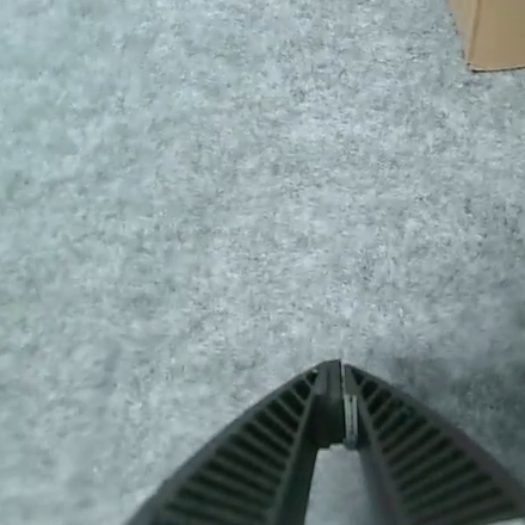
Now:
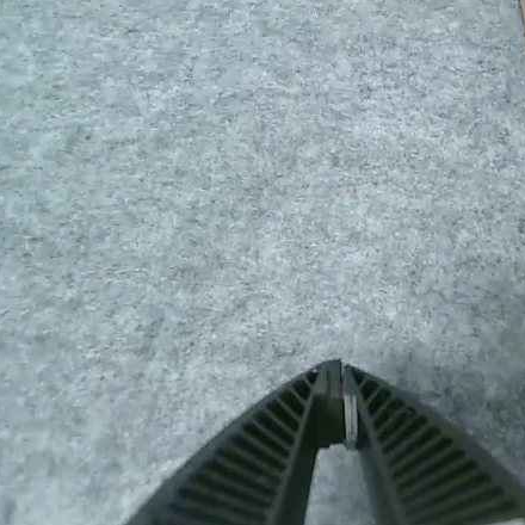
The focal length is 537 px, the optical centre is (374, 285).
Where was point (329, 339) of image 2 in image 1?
[288, 346]
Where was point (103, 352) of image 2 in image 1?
[64, 392]
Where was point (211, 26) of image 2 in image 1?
[138, 54]
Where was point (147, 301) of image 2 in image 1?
[102, 335]
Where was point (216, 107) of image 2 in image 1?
[151, 134]
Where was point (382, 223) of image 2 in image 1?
[329, 224]
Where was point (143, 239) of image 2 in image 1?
[92, 274]
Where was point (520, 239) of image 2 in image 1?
[468, 219]
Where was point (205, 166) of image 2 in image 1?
[146, 193]
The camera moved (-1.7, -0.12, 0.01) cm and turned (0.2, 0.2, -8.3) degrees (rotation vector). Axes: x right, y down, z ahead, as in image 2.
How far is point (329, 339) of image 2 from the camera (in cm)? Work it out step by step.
In image 1: (288, 346)
Lens distortion: small
Corrected for the turn = (288, 346) rotated by (-0.2, -0.2, 8.3) degrees = (278, 335)
Parallax in x = 278 - 329 = -51 px
Pixels from centre = 278 - 374 = -96 px
Depth = (focal length * move right - pixels from centre * move ahead) / parallax = (537 * (-1.7) - (-96) * 0.01) / (-51) = (-912.9 - (-0.96)) / (-51) = -911.94 / (-51) = 17.9 cm
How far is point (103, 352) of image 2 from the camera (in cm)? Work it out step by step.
In image 1: (64, 392)
Lens distortion: small
Corrected for the turn = (64, 392) rotated by (-0.2, -0.2, 8.3) degrees = (49, 348)
Parallax in x = 49 - 103 = -54 px
Pixels from centre = 49 - 374 = -325 px
Depth = (focal length * move right - pixels from centre * move ahead) / parallax = (537 * (-1.7) - (-325) * 0.01) / (-54) = (-912.9 - (-3.25)) / (-54) = -909.65 / (-54) = 16.8 cm
